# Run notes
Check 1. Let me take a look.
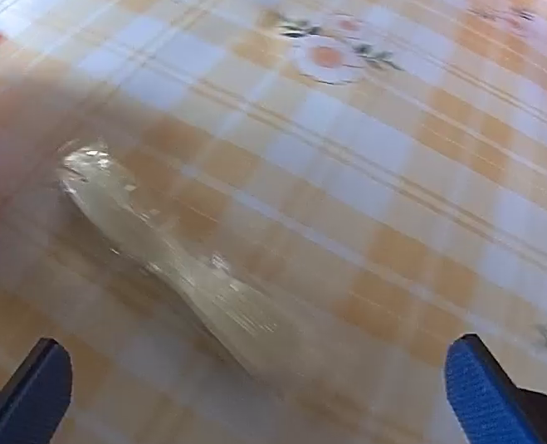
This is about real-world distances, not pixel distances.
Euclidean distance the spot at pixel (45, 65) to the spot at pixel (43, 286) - 4.7in.
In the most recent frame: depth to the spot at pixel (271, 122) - 8.9in.
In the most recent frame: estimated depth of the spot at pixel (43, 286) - 6.6in.
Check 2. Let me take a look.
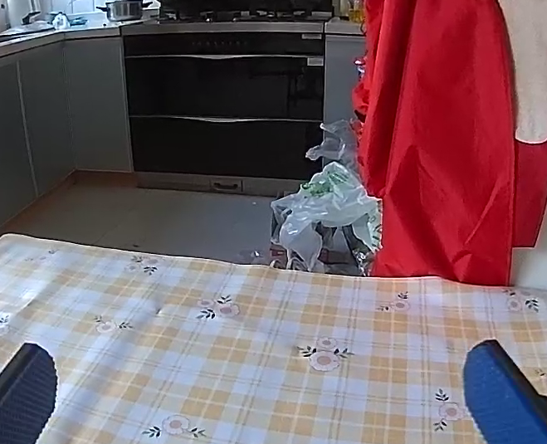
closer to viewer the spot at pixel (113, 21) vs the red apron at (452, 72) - The red apron at (452, 72).
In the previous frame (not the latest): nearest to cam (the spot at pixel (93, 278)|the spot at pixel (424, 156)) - The spot at pixel (93, 278).
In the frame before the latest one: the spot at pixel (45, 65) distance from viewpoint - 8.9in.
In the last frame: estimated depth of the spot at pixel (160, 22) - 81.0in.
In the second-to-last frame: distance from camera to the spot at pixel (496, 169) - 9.3in.
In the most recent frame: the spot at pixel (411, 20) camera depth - 25.3in.
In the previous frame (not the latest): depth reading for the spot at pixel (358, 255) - 7.8in.
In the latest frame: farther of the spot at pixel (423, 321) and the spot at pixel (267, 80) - The spot at pixel (267, 80).
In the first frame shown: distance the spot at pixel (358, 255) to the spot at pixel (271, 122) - 2.9in.
